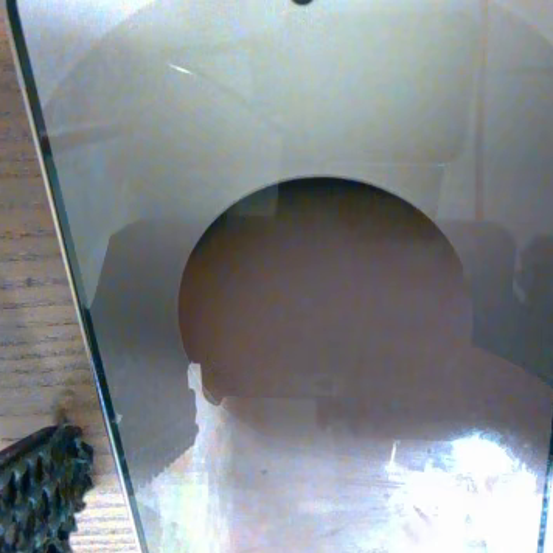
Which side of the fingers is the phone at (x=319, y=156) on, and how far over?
Left: 0.3 centimetres.
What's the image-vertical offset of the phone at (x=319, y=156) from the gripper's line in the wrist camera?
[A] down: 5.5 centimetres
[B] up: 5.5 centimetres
[B]
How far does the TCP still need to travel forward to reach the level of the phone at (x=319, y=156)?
0.8 centimetres.
